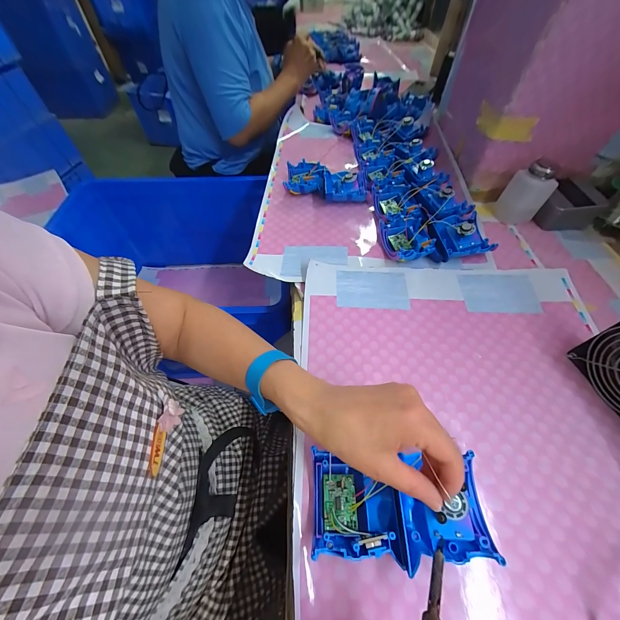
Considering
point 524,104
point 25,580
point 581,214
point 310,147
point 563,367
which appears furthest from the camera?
point 310,147

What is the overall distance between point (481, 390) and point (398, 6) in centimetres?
209.1

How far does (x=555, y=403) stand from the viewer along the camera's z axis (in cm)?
32.2

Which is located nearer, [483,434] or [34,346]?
[34,346]

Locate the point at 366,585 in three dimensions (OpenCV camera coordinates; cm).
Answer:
(4.9, 23.9, 23.4)

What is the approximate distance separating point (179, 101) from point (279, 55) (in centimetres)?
47.4

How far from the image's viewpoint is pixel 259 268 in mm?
438

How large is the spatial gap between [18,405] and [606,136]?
0.808m

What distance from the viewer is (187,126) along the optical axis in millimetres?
772

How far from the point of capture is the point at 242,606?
0.364 m

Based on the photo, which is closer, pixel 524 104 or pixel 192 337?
pixel 192 337

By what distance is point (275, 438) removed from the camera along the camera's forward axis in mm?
455

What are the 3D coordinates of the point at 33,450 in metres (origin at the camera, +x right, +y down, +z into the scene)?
(-0.147, 0.075, 0.144)

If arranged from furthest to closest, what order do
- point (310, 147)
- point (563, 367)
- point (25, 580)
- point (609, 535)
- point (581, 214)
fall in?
point (310, 147) > point (581, 214) > point (563, 367) > point (609, 535) > point (25, 580)

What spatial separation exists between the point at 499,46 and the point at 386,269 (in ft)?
1.678

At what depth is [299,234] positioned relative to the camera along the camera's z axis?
494 millimetres

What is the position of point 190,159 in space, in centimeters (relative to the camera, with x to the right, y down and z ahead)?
(-38.4, -48.0, 86.3)

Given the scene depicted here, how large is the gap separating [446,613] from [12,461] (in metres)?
0.330

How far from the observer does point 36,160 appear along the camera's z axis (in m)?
1.284

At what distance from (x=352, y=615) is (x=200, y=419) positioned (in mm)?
275

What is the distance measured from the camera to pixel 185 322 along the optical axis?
29.5cm

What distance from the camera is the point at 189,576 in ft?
0.986

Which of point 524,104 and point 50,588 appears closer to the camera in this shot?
point 50,588
